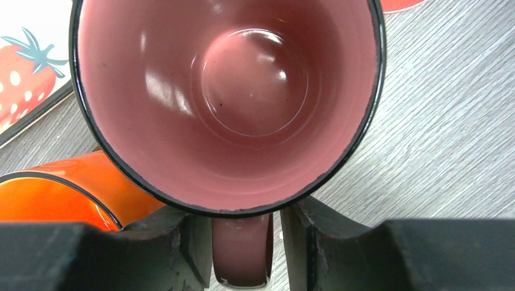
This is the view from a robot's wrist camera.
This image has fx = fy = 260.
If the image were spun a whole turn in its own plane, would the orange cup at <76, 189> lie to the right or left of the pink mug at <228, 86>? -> left
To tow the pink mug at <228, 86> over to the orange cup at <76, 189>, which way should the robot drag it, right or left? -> left
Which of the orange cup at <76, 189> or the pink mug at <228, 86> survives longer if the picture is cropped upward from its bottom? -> the pink mug
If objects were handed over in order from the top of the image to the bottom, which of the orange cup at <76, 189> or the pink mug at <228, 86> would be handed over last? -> the orange cup
